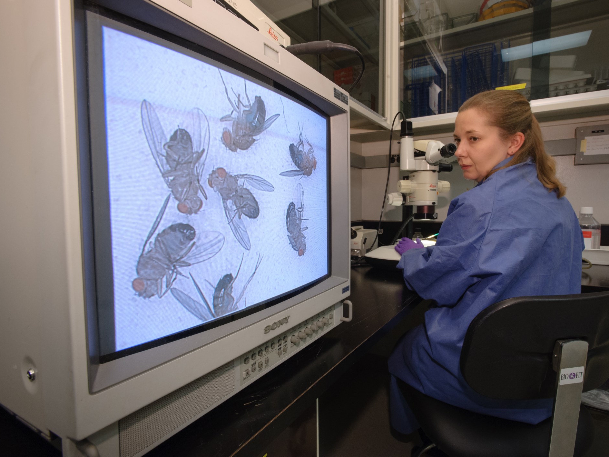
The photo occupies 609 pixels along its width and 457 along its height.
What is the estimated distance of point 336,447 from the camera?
1.37m

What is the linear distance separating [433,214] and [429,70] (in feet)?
3.07

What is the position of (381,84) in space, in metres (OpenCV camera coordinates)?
(0.43, -0.80, 1.69)

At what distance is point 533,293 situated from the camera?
0.79m

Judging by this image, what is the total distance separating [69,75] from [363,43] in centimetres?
178

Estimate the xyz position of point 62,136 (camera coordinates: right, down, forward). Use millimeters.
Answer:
(-210, -80, 271)

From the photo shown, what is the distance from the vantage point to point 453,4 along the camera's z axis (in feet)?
6.20

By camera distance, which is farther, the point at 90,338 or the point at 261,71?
the point at 261,71

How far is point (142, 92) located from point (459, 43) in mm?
2090

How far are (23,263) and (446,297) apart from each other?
92 cm

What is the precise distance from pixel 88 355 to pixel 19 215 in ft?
0.55

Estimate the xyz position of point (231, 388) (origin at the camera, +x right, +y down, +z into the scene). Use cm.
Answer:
(-11, 24, 46)

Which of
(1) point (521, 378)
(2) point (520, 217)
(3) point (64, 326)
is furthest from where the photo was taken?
(2) point (520, 217)

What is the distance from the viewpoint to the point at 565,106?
139 cm

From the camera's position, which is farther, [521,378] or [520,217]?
[520,217]

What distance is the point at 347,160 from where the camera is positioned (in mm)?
724

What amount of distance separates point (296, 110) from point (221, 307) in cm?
39

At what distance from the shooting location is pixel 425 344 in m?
0.94

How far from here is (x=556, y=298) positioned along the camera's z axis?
0.60 m

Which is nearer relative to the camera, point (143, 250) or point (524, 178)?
point (143, 250)

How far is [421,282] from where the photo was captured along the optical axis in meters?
0.96

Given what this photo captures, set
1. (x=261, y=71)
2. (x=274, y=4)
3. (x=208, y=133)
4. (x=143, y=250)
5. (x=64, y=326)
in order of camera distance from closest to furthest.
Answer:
(x=64, y=326) → (x=143, y=250) → (x=208, y=133) → (x=261, y=71) → (x=274, y=4)

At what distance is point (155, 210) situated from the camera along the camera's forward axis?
0.37m
